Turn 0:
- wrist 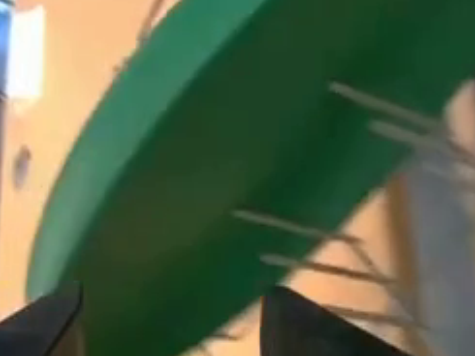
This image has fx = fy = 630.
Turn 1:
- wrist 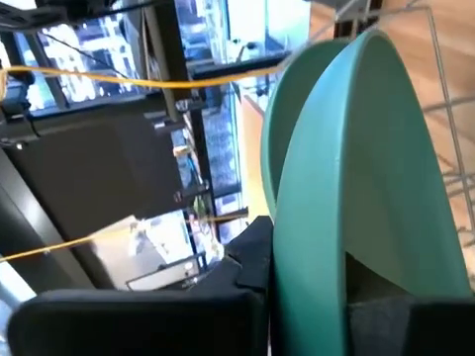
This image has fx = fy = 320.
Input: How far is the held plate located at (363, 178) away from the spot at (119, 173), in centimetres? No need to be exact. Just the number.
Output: 338
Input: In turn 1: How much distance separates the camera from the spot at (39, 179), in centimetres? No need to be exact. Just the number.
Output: 309
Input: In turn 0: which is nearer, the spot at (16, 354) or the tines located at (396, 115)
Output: spot at (16, 354)
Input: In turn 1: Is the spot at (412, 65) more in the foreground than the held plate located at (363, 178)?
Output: No
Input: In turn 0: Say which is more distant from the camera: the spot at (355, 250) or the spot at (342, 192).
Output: spot at (355, 250)
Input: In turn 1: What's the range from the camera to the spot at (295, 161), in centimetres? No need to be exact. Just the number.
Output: 9
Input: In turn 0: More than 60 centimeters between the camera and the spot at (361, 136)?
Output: No
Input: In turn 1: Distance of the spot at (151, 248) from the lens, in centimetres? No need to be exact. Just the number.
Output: 388
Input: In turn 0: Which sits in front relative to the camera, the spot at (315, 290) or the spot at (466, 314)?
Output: spot at (466, 314)
